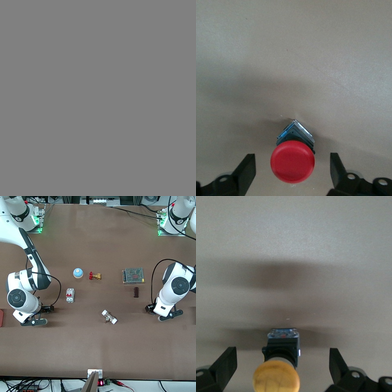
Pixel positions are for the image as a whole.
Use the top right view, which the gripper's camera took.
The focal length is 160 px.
the red button at (x=293, y=163) from gripper fingertips:
3.0 cm
